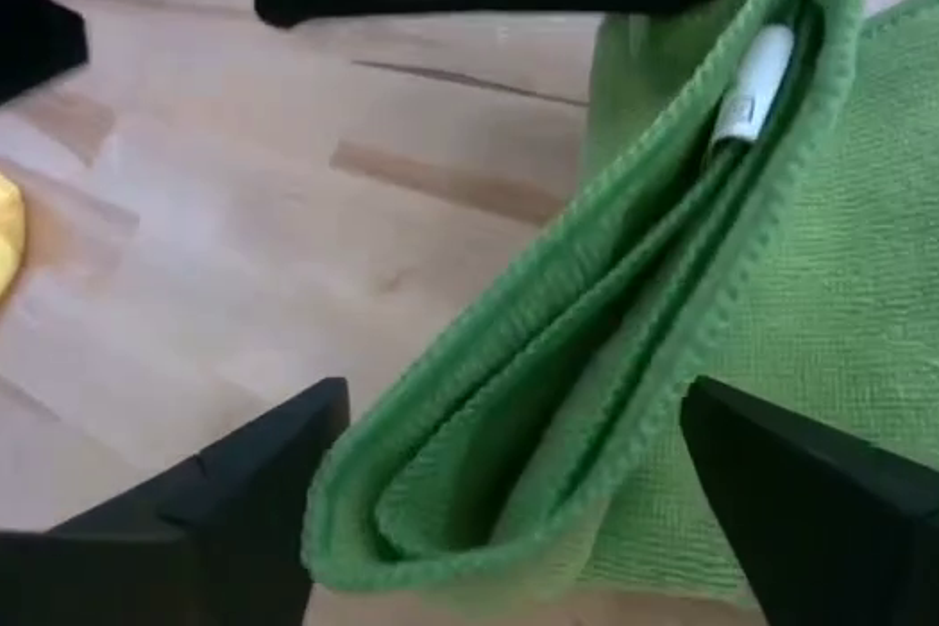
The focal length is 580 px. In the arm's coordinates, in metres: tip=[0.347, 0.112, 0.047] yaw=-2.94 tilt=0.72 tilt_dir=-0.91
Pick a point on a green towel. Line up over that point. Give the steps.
Green towel: at (811, 265)
Going straight down, the gripper lands at: (590, 422)
Offset right in the picture ≈ 0.059 m
Offset up in the picture ≈ 0.036 m
Picture right, in the arm's axes = (cos(yaw), sin(yaw)) = (cos(-2.94), sin(-2.94)) = (-0.980, -0.200)
Picture up, in the arm's axes = (-sin(yaw), cos(yaw)) = (0.200, -0.980)
Move = offset right × picture right + offset up × picture up = 0.059 × (-0.980, -0.200) + 0.036 × (0.200, -0.980) = (-0.051, -0.047) m
New position = tip + move = (0.347, 0.112) + (-0.051, -0.047) = (0.296, 0.065) m
Length of the move = √((-0.051)² + (-0.047)²) = 0.069 m
Already lined up (within 0.02 m)? 0.069 ≥ 0.02, so no
